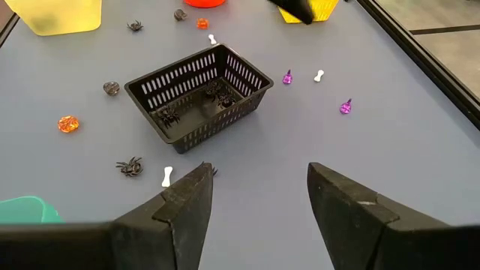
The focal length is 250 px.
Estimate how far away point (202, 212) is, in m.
0.083
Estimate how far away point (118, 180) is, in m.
0.283
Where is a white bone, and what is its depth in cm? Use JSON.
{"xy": [170, 169], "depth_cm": 29.0}
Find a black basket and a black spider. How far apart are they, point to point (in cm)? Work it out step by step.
Black basket: pixel (193, 97), depth: about 36.2 cm
Black spider: pixel (166, 113), depth: about 33.9 cm
Offset across the image: about 4.3 cm
Depth offset = 36.2 - 33.9 = 2.3 cm
Total distance = sqrt(offset across the image^2 + depth offset^2) = sqrt(4.3^2 + 2.3^2) = 4.9 cm
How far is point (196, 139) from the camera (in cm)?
29.6
